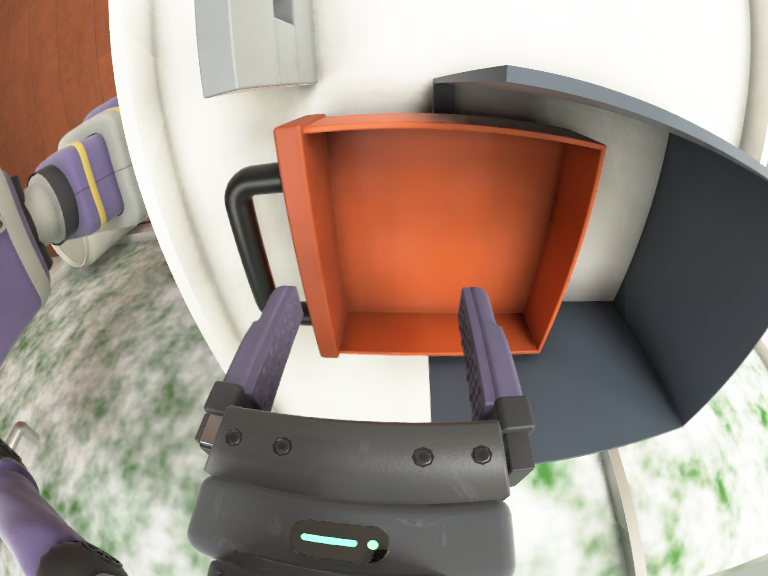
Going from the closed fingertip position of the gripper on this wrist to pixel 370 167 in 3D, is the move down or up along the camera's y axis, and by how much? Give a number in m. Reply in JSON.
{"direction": "up", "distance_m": 0.072}

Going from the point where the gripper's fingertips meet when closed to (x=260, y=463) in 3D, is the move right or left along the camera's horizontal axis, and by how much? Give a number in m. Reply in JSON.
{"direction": "left", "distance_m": 0.025}

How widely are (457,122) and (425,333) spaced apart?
0.14 meters

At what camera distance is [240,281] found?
250 millimetres

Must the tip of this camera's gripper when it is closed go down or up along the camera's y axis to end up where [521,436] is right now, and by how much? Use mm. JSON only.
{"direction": "down", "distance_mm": 34}

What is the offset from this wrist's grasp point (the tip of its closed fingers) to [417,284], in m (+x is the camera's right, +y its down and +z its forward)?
(0.025, -0.008, 0.078)

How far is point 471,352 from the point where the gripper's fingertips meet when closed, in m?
0.05

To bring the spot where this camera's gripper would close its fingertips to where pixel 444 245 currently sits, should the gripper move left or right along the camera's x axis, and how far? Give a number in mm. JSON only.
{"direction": "right", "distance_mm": 40}

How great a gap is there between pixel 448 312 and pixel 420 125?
0.14 meters

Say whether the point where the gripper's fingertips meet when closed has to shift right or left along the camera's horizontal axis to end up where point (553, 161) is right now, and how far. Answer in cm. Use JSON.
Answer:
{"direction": "right", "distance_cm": 10.0}

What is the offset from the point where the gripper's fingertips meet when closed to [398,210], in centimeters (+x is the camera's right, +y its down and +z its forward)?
(1.1, -5.1, 4.6)

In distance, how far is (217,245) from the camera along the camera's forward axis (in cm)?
22.8

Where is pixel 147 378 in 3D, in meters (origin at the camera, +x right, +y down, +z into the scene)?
(-0.480, 0.184, 0.476)

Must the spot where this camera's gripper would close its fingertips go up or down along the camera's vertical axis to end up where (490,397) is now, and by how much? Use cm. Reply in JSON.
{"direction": "down", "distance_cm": 2.6}

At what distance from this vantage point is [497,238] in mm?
183

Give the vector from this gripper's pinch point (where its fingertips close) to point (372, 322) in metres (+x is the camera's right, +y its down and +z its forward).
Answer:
(-0.006, 0.019, 0.088)

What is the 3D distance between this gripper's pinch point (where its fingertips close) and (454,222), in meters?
0.08

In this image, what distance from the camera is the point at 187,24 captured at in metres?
0.12

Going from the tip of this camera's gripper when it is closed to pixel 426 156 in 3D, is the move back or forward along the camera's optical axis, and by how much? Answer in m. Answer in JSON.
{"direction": "forward", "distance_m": 0.025}

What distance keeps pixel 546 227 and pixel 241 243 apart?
18.3 cm
